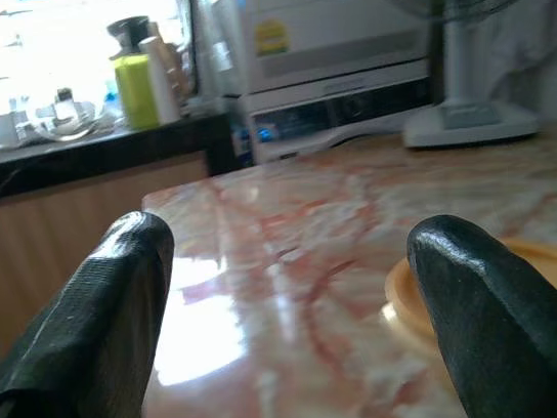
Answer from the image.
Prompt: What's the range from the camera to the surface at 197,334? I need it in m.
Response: 0.357 m.

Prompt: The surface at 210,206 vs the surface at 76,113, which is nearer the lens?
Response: Looks like the surface at 210,206.

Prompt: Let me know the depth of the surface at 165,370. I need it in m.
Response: Approximately 0.318 m.

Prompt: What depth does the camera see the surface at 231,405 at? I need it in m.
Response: It's about 0.273 m away.

